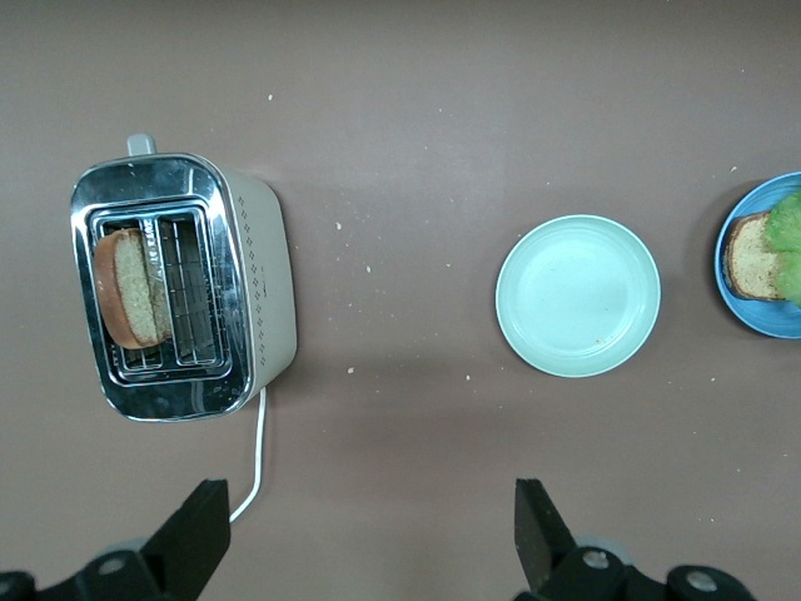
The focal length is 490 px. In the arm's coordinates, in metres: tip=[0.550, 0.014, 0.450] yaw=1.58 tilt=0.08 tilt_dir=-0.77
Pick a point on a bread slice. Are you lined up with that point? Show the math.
Bread slice: at (132, 297)
Going straight down, the gripper lands at: (417, 302)
Gap right in the picture ≈ -0.235 m
Gap up in the picture ≈ 0.038 m
Picture right, in the arm's axes = (cos(yaw), sin(yaw)) = (cos(1.58), sin(1.58)) = (-0.009, 1.000)
Picture up, in the arm's axes = (-sin(yaw), cos(yaw)) = (-1.000, -0.009)
Move = gap right · picture right + gap up · picture up = -0.235 · (-0.009, 1.000) + 0.038 · (-1.000, -0.009) = (-0.036, -0.235) m
Target = tip + move = (0.550, 0.014) + (-0.036, -0.235) = (0.514, -0.221) m
Length of the move = √((-0.036)² + (-0.235)²) = 0.238 m
Lined up (within 0.02 m)? 0.238 ≥ 0.02, so no
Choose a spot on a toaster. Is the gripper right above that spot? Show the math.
Toaster: at (209, 222)
Going straight down, the gripper lands at: (417, 302)
Gap right in the picture ≈ -0.178 m
Gap up in the picture ≈ 0.101 m
Picture right, in the arm's axes = (cos(yaw), sin(yaw)) = (cos(1.58), sin(1.58)) = (-0.009, 1.000)
Picture up, in the arm's axes = (-sin(yaw), cos(yaw)) = (-1.000, -0.009)
Move = gap right · picture right + gap up · picture up = -0.178 · (-0.009, 1.000) + 0.101 · (-1.000, -0.009) = (-0.099, -0.179) m
Target = tip + move = (0.550, 0.014) + (-0.099, -0.179) = (0.451, -0.165) m
Length of the move = √((-0.099)² + (-0.179)²) = 0.205 m
Lined up (within 0.02 m)? 0.205 ≥ 0.02, so no
